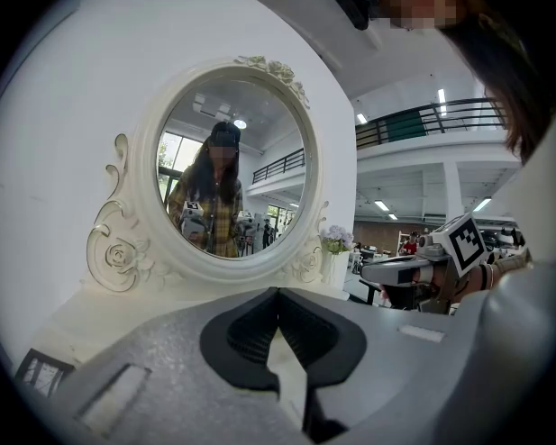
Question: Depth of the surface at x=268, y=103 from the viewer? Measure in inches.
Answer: Roughly 14.3 in from the viewpoint.

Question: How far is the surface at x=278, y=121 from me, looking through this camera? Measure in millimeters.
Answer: Around 397 mm.

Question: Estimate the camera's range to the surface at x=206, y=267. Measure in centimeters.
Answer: Its depth is about 26.1 cm.

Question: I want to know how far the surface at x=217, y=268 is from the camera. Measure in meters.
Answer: I'd estimate 0.275 m.

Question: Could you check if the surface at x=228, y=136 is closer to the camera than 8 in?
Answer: no

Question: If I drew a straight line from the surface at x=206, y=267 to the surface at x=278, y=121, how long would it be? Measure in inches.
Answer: About 19.1 in.

